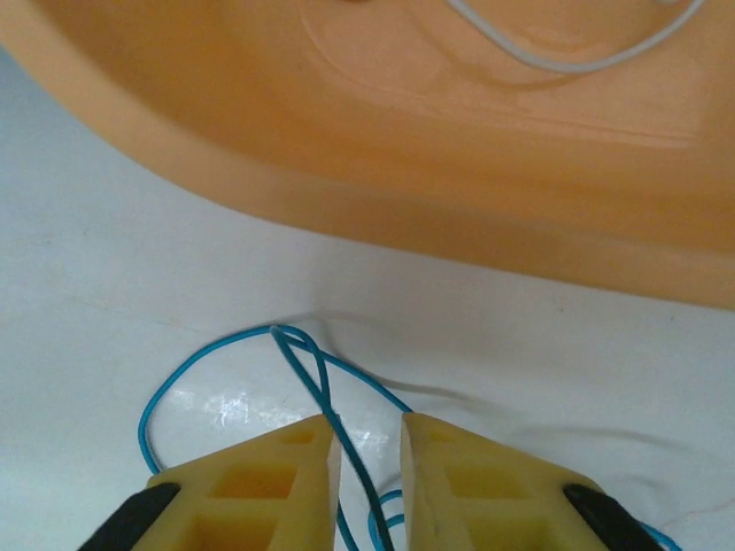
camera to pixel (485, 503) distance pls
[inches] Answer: 2.4 inches.
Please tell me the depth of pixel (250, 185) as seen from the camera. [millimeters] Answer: That's 44 millimeters.
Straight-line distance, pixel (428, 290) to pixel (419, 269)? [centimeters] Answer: About 0.6 centimeters.
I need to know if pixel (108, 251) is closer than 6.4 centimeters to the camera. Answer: No.
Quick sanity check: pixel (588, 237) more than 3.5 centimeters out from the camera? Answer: Yes.
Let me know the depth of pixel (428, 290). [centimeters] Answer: The camera is 11.1 centimeters from pixel (428, 290).
